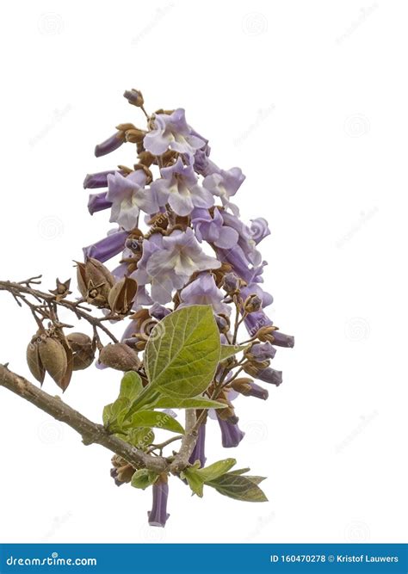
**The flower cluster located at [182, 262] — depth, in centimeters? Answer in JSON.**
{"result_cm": 99.2}

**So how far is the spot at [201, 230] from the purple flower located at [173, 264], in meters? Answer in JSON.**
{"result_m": 0.037}

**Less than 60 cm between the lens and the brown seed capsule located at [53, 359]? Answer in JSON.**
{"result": false}

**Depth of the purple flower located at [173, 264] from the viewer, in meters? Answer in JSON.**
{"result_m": 0.989}

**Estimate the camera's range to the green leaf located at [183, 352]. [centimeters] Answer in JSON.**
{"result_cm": 90.6}

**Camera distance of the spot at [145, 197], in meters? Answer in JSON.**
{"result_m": 1.004}

